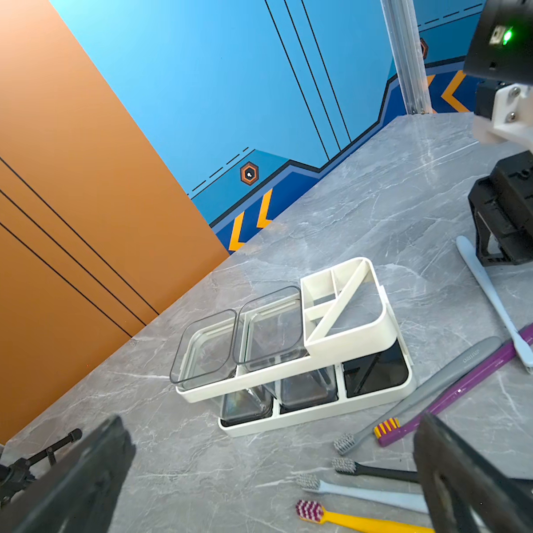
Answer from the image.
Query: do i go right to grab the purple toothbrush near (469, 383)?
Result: Yes.
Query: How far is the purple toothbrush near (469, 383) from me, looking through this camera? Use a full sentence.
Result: The distance between the lens and the purple toothbrush near (469, 383) is 27.0 centimetres.
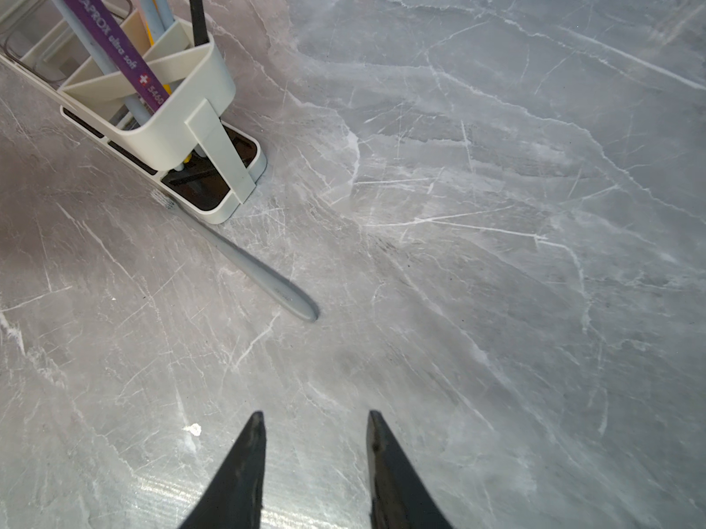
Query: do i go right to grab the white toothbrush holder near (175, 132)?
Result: No.
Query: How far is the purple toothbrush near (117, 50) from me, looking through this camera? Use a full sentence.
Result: The distance between the lens and the purple toothbrush near (117, 50) is 15.8 centimetres.
